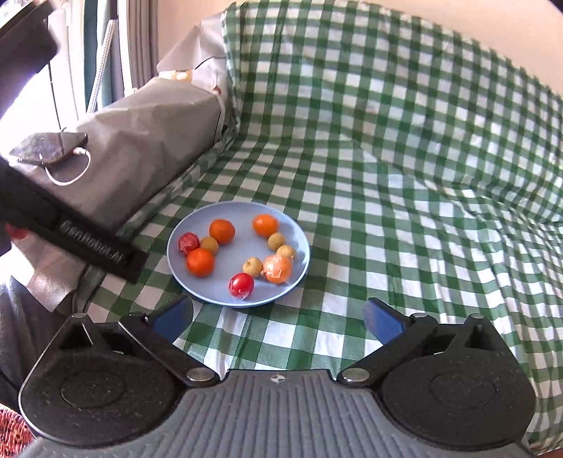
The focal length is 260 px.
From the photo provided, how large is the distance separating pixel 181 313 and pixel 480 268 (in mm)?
525

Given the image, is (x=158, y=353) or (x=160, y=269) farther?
(x=160, y=269)

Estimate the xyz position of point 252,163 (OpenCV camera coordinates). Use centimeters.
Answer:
(-6.0, -16.2, 57.3)

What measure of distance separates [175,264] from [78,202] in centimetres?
15.8

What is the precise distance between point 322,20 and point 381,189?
0.467 m

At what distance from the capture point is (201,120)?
1.641 feet

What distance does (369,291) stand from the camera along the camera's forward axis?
0.354 meters

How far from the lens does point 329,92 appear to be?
590 millimetres

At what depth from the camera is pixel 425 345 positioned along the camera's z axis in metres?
0.072

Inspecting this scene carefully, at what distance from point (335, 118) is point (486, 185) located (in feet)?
1.541

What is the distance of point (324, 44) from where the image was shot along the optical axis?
532 millimetres

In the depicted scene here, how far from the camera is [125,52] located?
0.588 m

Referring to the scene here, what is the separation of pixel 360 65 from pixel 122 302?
0.696m

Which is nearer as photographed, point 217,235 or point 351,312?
point 351,312

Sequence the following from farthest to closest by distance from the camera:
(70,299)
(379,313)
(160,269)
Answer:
(160,269), (70,299), (379,313)

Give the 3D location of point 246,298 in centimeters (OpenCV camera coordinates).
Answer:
(-4.0, 7.7, 31.6)

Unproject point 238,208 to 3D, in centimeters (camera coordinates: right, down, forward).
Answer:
(-6.8, -4.5, 42.7)

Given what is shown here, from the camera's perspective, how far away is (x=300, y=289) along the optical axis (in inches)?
13.60

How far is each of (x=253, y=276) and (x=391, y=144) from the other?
1.664 feet

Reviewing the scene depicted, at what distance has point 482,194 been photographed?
1.839 ft

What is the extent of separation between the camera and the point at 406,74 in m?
0.511

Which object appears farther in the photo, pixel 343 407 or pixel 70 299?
pixel 70 299

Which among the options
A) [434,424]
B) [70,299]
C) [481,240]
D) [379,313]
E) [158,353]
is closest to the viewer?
[434,424]
